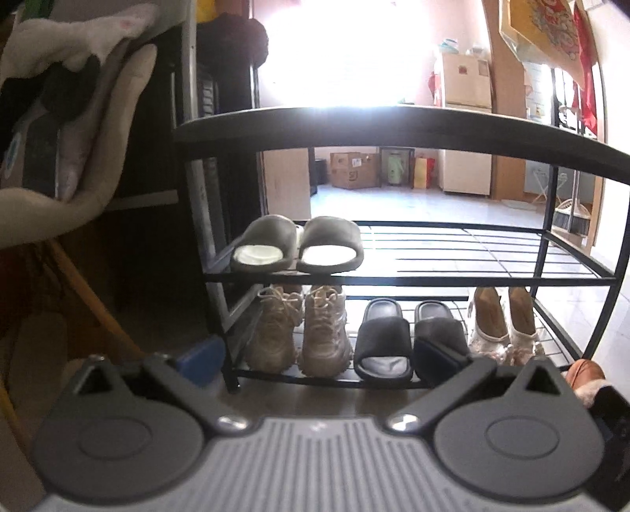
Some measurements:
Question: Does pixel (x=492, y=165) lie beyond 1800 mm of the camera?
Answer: yes

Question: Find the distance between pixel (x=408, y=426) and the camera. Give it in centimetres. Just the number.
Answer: 6.1

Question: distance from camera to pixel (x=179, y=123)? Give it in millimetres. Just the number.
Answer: 484

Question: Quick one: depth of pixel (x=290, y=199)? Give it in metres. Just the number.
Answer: 0.900

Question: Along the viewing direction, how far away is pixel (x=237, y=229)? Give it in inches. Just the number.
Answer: 26.9

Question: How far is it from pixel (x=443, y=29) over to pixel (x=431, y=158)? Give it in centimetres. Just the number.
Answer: 154.7

